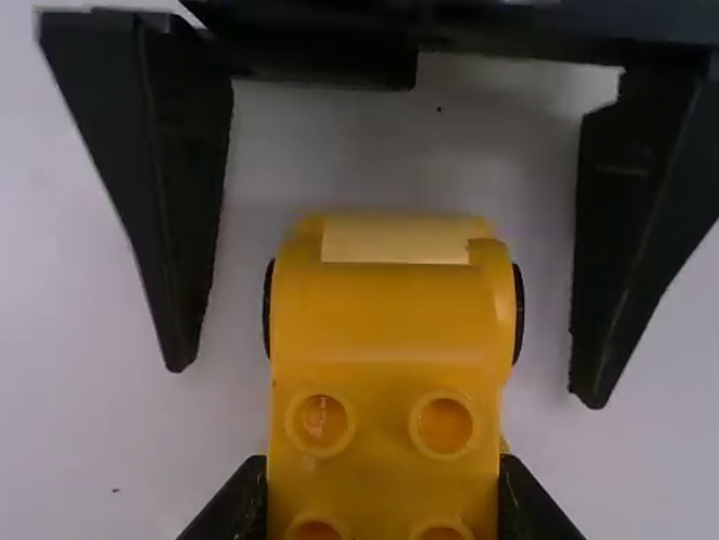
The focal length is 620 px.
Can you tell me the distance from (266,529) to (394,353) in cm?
3.0

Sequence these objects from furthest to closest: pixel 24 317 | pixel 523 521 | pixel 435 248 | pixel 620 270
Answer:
pixel 24 317 > pixel 620 270 > pixel 435 248 > pixel 523 521

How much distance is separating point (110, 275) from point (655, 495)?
161 millimetres

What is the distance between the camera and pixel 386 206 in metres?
0.179

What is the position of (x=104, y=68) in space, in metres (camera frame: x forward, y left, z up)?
(0.116, 0.048, 0.038)

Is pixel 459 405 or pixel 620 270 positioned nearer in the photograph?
pixel 459 405

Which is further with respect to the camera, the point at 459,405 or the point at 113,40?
the point at 113,40

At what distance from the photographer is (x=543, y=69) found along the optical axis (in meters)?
0.186

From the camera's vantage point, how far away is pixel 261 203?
0.180 metres

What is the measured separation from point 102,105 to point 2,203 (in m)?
0.086

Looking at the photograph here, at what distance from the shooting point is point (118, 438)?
167 mm

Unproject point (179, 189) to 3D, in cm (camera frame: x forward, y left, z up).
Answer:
(13.5, 3.9, 1.8)

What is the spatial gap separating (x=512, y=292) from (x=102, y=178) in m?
0.085

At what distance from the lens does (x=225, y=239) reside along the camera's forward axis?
0.585ft

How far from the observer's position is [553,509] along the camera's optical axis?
74 millimetres

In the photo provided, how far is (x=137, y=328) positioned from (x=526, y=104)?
0.432 ft

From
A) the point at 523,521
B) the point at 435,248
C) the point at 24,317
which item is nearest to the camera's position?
the point at 523,521

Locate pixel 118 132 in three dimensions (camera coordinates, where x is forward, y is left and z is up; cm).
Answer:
(12.1, 4.8, 2.7)

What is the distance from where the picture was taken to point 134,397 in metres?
0.169

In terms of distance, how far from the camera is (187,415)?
0.168 m

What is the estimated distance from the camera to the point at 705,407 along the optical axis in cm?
16.3

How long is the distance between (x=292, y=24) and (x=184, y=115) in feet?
0.114

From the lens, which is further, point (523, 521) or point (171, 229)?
point (171, 229)
